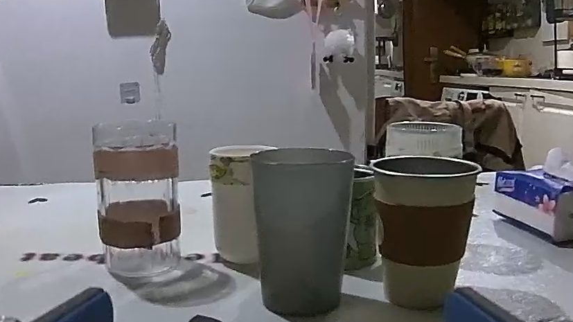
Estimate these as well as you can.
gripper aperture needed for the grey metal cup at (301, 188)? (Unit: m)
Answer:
approx. 0.065 m
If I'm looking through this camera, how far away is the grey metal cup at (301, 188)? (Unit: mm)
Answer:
approx. 350 mm
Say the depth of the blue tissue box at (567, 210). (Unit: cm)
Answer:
approx. 49.0 cm
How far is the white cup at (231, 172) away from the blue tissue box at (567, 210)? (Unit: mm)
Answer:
approx. 351 mm
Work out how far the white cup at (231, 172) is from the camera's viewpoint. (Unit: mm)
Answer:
approx. 451 mm
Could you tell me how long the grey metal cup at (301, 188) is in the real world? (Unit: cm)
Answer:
approx. 12.9 cm
